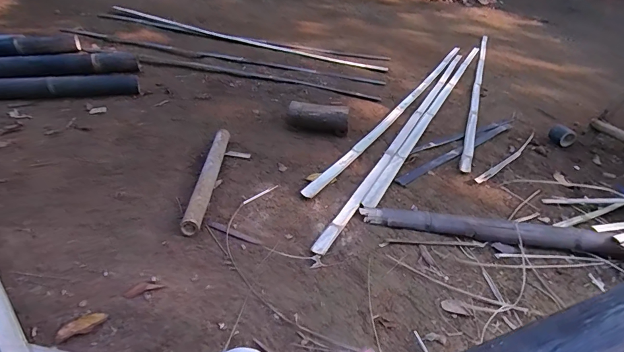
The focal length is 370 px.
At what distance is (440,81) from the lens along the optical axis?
2392 mm

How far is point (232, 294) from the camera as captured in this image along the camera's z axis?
0.983 metres

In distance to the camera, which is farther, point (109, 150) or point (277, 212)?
point (109, 150)

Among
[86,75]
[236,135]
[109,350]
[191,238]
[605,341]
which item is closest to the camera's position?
[605,341]

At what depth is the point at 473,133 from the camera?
6.035 feet

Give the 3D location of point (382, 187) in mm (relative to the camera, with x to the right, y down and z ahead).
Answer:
(278, 42, 1414)

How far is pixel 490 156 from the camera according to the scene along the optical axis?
5.497 feet

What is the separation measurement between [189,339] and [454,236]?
832 mm

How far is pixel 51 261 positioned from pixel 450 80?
230.8cm

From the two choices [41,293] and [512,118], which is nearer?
[41,293]

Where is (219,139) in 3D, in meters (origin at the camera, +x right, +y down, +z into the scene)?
(-0.368, -0.149, 1.517)

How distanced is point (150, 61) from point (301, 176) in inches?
57.51

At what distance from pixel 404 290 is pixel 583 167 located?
1319 mm

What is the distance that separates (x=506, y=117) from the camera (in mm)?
2039

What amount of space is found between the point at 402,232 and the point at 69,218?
102.4cm

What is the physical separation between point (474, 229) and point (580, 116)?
1494 mm

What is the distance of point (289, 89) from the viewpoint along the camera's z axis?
7.084 feet

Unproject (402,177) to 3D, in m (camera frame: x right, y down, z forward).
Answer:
(0.373, 0.007, 1.483)

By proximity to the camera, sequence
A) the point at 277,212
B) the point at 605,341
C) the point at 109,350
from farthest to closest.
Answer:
the point at 277,212, the point at 109,350, the point at 605,341

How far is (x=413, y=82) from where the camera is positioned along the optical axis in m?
2.346

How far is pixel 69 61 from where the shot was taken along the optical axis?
6.696 ft

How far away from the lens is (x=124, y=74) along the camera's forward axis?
2.127 m

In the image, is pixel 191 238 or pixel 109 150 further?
pixel 109 150
